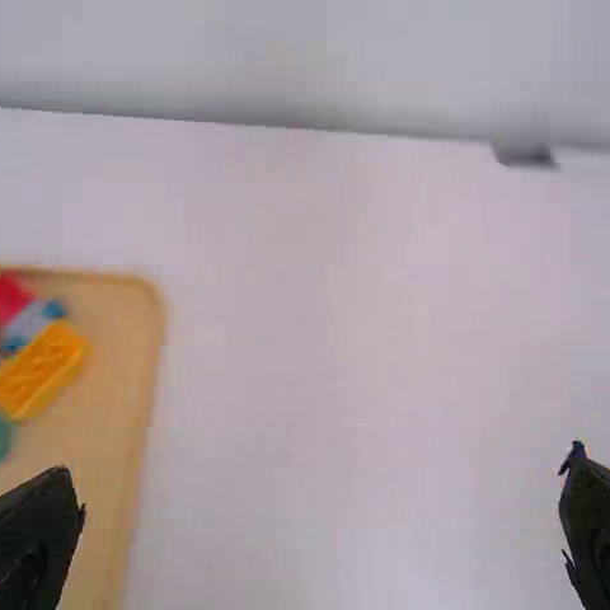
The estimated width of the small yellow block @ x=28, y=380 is four centimetres.
